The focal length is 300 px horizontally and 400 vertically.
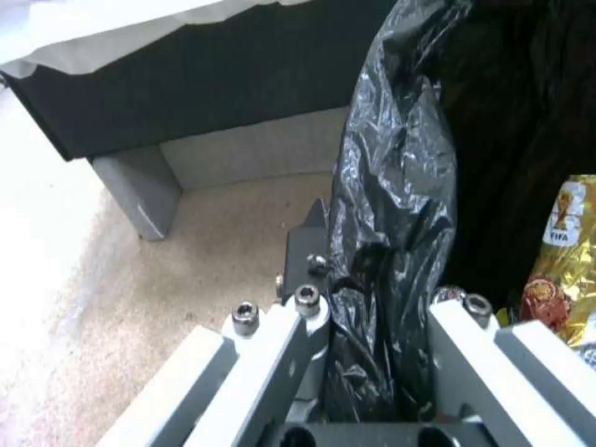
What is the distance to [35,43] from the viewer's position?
0.981 ft

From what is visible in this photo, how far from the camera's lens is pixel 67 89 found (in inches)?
16.43

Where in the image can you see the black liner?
(385, 249)

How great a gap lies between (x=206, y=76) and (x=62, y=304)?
462mm

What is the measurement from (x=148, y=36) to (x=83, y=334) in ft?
1.370

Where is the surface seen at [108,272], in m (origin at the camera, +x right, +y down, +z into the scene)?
(-0.369, 0.069, 0.586)

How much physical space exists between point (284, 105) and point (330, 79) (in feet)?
0.219

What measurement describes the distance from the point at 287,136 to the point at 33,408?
535mm

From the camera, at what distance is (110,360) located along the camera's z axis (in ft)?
1.573

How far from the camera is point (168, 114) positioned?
1.406 ft

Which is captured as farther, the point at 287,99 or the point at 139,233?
the point at 139,233

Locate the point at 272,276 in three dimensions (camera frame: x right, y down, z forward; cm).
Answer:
(-4.1, 6.4, 50.4)

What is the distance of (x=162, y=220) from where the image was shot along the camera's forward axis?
60.0 centimetres

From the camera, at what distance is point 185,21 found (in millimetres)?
301

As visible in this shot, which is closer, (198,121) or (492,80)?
(492,80)

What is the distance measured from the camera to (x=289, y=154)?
0.595 metres

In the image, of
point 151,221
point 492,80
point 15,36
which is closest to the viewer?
point 492,80

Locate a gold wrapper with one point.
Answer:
[562,261]

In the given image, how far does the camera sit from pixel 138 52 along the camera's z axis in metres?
0.374
